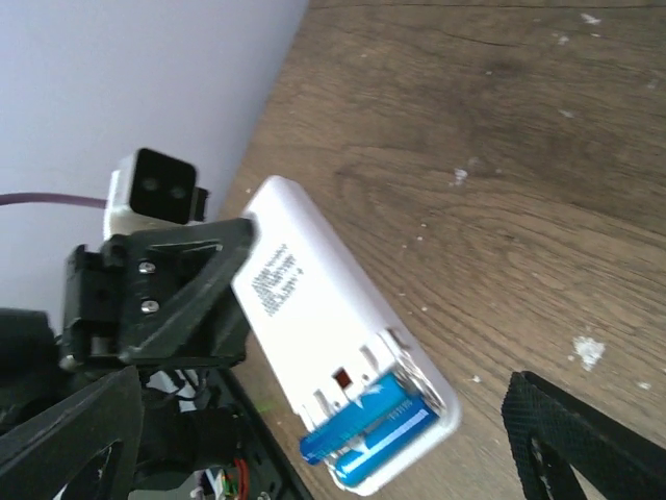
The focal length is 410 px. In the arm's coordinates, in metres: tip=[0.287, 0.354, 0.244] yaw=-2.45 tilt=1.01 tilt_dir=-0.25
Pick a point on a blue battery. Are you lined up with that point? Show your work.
Blue battery: pixel (385, 395)
Going straight down, the gripper lands at: (440, 393)
Error right in the image ≈ -0.016 m
Error up in the image ≈ 0.000 m
Image right, in the arm's axes = (cos(yaw), sin(yaw)) = (cos(-2.45), sin(-2.45)) = (-0.770, -0.638)
Image up, in the arm's axes = (-sin(yaw), cos(yaw)) = (0.638, -0.770)
Move = error right × image right + error up × image up = -0.016 × (-0.770, -0.638) + 0.000 × (0.638, -0.770) = (0.012, 0.010) m
Goal = tip + move = (0.287, 0.354) + (0.012, 0.010) = (0.299, 0.364) m
Distance to move = √(0.012² + 0.010²) = 0.016 m
Lined up (within 0.02 m)? 0.016 < 0.02, so yes
